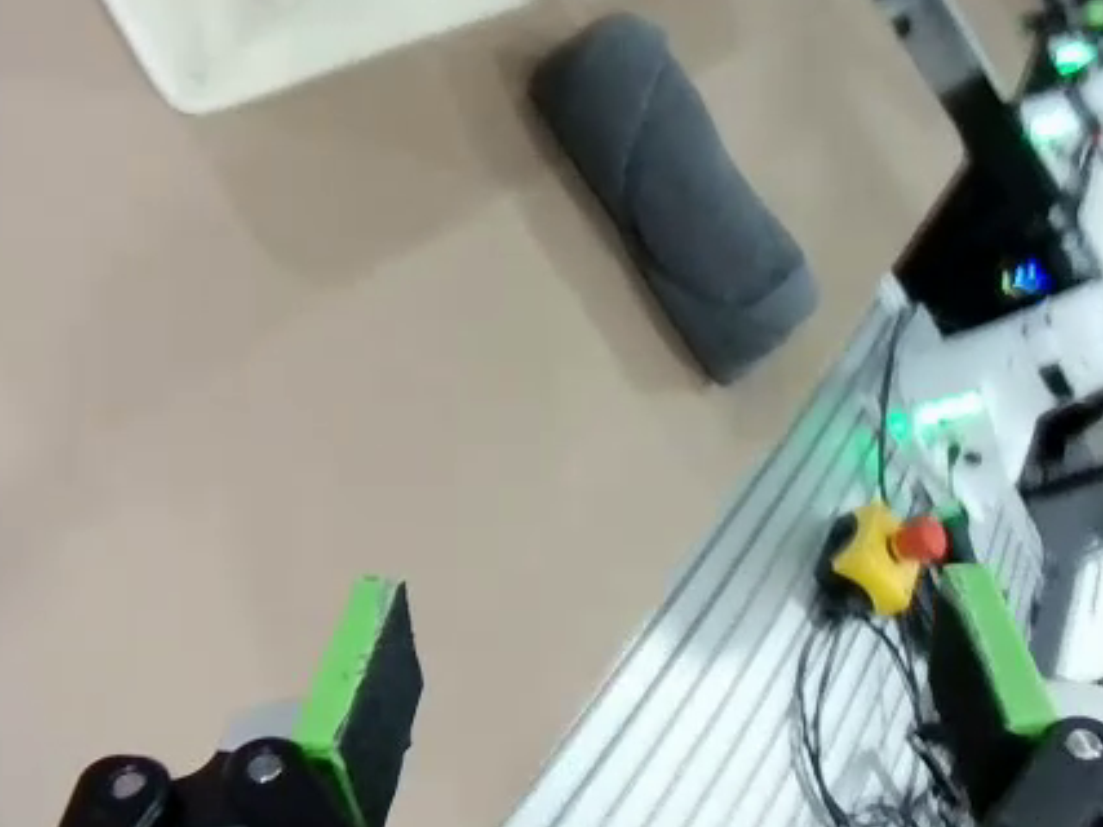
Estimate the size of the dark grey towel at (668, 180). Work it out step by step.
Real size ≈ 20.3 cm
Opposite edges: (578, 37), (774, 347)
Size in pixels = √((774 - 578)² + (347 - 37)²) = 367 px
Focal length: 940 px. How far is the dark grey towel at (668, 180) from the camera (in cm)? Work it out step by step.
Depth = focal length × real size / size in pixels = 940 × 20.3 / 367 = 52.0 cm
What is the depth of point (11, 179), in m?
0.29
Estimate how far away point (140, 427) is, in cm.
30.6
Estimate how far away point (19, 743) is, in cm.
23.2
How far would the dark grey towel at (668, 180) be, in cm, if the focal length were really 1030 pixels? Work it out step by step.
Depth = focal length × real size / size in pixels = 1030 × 20.3 / 367 = 57.0 cm
